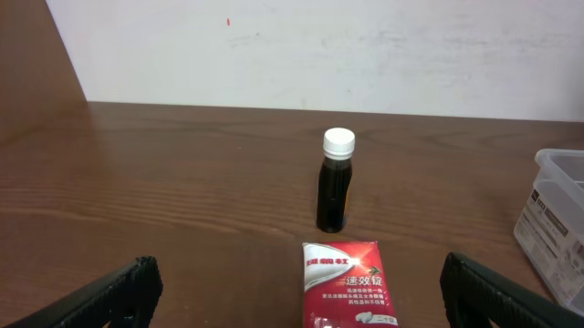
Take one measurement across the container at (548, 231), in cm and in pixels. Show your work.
Actual size ≈ 12.8 cm
Opposite edges: (548, 149), (548, 288)
Size in the image = 288 − 149 = 139 px
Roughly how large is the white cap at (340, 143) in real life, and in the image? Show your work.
Actual size ≈ 2.8 cm
Opposite edges: (324, 143), (354, 143)
Size in the image = 354 − 324 = 30 px
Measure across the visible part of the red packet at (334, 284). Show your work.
Actual size ≈ 6.5 cm
Opposite edges: (305, 285), (386, 284)
Size in the image = √((386 − 305)² + (285 − 284)²) = 81 px
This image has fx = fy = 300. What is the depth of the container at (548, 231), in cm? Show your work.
Distance = focal length × actual size / size in the image = 300 × 12.8 / 139 = 27.6 cm
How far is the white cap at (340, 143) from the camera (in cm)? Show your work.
Distance = focal length × actual size / size in the image = 300 × 2.8 / 30 = 28.0 cm
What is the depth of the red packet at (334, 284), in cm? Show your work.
Distance = focal length × actual size / size in the image = 300 × 6.5 / 81 = 24.1 cm
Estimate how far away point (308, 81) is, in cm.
58.8
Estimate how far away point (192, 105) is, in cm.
64.7
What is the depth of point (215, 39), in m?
0.565
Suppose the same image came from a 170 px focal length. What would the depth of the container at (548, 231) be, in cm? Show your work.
Distance = focal length × actual size / size in the image = 170 × 12.8 / 139 = 15.7 cm
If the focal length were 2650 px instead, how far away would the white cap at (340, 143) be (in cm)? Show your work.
Distance = focal length × actual size / size in the image = 2650 × 2.8 / 30 = 247.3 cm
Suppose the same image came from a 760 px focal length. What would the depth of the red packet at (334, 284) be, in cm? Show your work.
Distance = focal length × actual size / size in the image = 760 × 6.5 / 81 = 61.0 cm
